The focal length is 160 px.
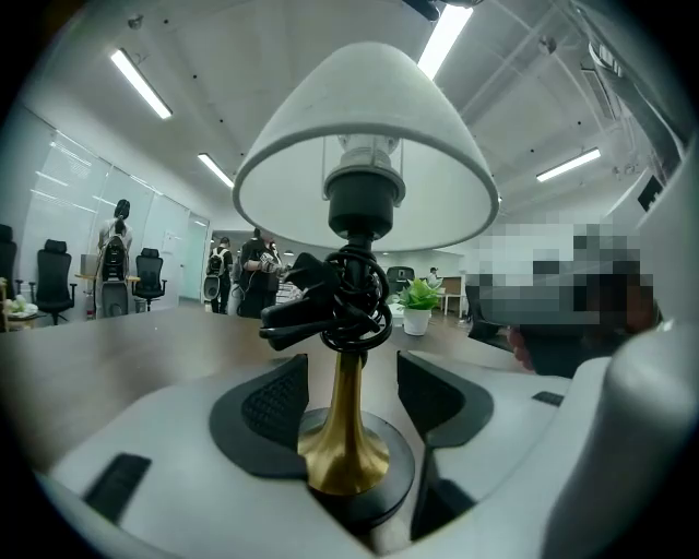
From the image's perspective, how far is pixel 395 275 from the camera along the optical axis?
1676 millimetres

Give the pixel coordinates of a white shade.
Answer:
[366,90]

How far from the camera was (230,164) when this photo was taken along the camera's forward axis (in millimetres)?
3041

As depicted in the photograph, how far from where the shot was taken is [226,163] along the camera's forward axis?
2.955 metres

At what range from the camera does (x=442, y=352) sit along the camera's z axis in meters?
0.423

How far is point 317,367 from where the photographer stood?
0.342 m

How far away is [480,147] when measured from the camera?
207.6cm

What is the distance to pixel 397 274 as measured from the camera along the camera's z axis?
5.509 feet

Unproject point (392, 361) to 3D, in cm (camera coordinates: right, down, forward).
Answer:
(10.2, 21.0, 37.3)

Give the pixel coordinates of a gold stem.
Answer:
(344, 425)

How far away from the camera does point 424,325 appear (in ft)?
1.858
